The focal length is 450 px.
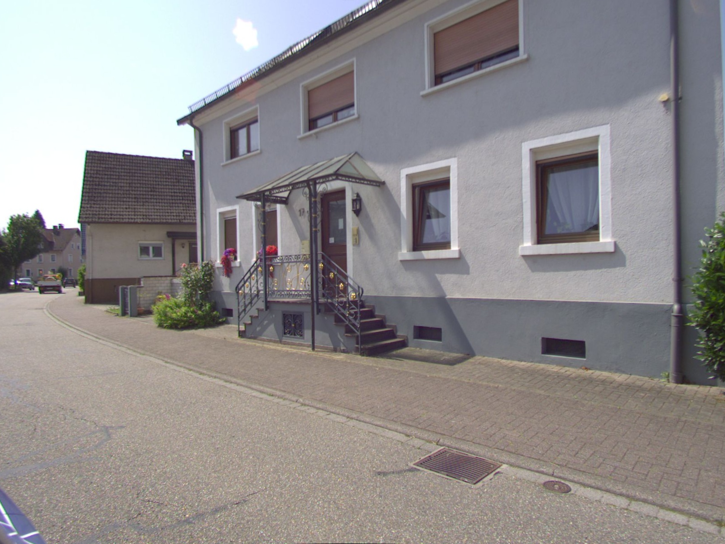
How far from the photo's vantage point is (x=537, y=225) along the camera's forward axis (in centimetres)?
673

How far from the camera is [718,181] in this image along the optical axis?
5231mm

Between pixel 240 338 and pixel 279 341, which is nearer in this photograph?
pixel 279 341

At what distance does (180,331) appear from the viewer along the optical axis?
11.7 m

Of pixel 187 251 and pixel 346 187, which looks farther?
pixel 187 251

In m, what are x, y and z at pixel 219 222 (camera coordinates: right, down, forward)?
(-4.09, -1.36, 12.78)

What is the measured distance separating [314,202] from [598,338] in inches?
243

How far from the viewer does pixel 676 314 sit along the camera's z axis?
545 centimetres

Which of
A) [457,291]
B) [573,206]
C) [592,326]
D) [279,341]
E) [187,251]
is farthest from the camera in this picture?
[187,251]

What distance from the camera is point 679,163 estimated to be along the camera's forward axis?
540 cm

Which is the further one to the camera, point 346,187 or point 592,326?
point 346,187

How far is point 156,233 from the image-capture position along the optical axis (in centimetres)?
2651

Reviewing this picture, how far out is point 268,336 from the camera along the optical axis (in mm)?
9402

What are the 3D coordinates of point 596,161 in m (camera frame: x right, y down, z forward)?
(3.36, -1.55, 6.59)

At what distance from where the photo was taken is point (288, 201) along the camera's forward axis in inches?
415

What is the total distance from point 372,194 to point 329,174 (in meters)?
1.42

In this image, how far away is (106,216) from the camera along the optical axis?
24916 millimetres

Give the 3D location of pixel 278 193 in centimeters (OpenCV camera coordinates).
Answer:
(-169, -153, 898)

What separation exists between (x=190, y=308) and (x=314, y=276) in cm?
567

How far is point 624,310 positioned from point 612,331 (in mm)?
298

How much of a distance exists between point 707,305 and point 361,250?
5580mm

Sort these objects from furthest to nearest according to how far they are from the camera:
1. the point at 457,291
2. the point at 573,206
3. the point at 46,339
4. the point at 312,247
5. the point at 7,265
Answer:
the point at 7,265 → the point at 46,339 → the point at 312,247 → the point at 457,291 → the point at 573,206

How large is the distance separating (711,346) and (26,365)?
10.1m
